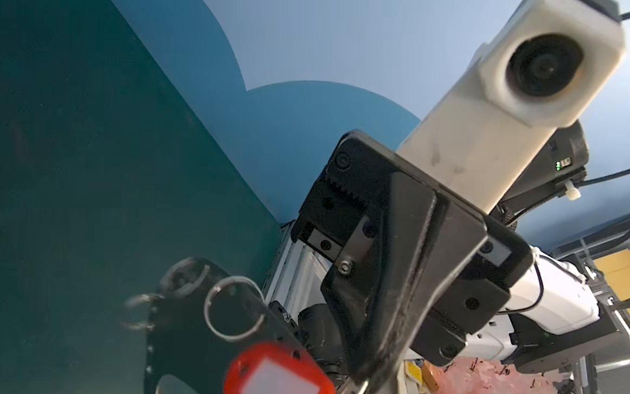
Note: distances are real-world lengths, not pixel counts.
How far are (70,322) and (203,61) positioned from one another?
442mm

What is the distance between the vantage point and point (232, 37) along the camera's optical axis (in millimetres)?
607

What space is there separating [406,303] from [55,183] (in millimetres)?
388

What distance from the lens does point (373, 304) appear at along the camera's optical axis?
12.0 cm

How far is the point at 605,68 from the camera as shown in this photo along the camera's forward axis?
0.119 m

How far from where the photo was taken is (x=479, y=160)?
0.155 m

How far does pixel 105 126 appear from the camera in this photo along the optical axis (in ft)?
1.476

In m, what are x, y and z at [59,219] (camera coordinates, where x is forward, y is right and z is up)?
(0.354, -0.255, -0.022)

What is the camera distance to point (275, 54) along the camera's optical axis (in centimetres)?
61.1

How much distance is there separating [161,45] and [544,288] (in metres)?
0.636

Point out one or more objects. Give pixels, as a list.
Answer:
- keyring (278, 388)

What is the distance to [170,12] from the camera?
0.596 meters

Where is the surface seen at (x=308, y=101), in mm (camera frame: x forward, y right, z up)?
(641, -12, 150)

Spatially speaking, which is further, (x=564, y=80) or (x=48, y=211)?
(x=48, y=211)

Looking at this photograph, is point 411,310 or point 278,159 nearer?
point 411,310

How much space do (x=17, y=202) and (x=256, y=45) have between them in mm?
406

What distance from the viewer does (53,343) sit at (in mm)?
303

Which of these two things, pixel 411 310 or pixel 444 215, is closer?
pixel 411 310
